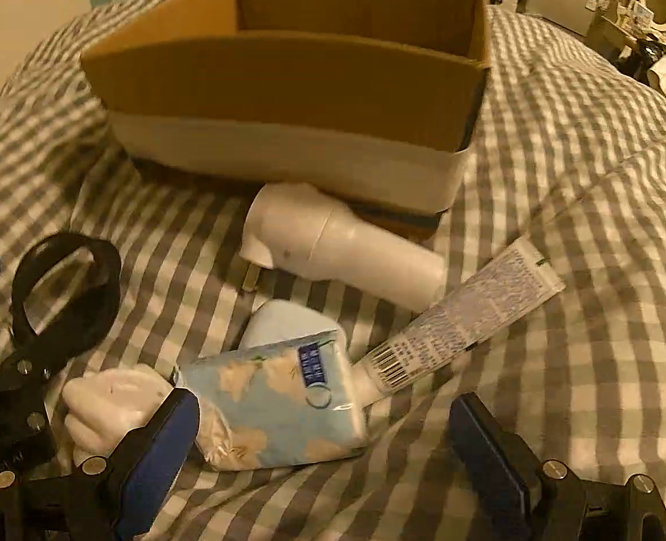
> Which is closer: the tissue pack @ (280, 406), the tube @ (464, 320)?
the tissue pack
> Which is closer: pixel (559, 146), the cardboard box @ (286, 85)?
the cardboard box @ (286, 85)
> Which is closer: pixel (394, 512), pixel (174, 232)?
pixel (394, 512)
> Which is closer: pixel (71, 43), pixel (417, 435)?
pixel (417, 435)
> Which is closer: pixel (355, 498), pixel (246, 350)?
pixel (355, 498)
